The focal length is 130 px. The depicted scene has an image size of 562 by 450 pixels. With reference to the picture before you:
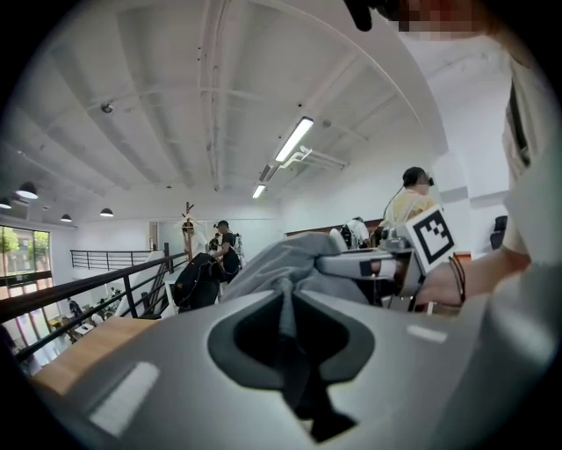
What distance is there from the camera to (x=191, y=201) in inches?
183.97

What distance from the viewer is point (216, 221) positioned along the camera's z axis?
16.279 feet

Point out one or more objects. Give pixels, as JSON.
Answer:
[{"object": "grey cloth", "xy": [283, 287]}]

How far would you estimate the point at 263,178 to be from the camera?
333.3 cm

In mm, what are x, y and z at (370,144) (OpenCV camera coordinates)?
(1771, -1642, 2220)

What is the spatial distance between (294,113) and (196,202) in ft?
15.688

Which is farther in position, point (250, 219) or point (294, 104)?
point (250, 219)

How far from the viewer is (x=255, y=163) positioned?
369.4cm

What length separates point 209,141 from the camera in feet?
8.166

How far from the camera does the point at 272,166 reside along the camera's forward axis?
2.797 m

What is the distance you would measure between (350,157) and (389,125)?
1.101 meters

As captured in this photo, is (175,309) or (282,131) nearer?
(175,309)

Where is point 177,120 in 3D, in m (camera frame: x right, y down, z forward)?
(-2.106, -2.040, 1.792)

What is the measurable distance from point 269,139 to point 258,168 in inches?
52.60

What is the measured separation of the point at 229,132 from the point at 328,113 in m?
2.018

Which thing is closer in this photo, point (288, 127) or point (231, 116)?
point (231, 116)

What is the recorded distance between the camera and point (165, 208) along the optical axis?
4211 mm

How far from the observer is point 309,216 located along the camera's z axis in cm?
429.2
